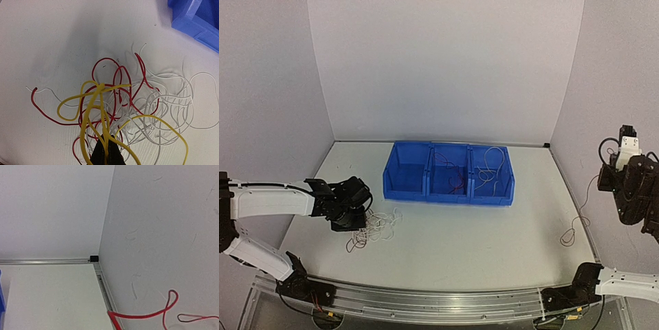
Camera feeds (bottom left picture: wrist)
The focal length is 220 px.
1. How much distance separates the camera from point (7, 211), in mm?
631
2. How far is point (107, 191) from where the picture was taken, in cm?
68.1
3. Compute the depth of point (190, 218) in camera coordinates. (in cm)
31.0
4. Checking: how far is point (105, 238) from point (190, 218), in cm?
43.3
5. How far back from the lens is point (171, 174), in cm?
35.2
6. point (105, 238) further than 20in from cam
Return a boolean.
true
